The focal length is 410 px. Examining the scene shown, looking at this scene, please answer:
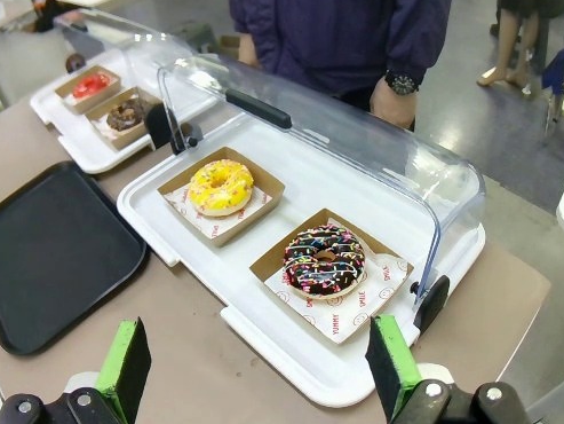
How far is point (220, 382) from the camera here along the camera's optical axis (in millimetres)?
418

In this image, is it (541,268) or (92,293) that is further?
(541,268)

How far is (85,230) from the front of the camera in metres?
0.586

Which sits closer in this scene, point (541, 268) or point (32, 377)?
point (32, 377)

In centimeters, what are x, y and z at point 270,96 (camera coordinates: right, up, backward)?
(-1.2, 12.1, -42.3)

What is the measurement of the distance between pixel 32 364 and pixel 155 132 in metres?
0.429

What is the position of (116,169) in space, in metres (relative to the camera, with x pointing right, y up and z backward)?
(-0.290, 0.073, -0.681)

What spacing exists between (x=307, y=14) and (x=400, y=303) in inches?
20.46

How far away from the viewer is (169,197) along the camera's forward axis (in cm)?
59.6

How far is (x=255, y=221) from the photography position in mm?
559

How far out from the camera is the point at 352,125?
0.391 meters

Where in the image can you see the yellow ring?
(221, 186)

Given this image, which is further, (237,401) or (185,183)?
(185,183)

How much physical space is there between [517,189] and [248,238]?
1.663 metres

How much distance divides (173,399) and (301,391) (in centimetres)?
13.8

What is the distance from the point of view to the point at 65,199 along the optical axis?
0.639 metres

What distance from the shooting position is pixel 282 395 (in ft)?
1.318

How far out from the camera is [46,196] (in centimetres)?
65.0

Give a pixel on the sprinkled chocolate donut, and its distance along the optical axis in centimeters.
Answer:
(326, 258), 46.2 centimeters
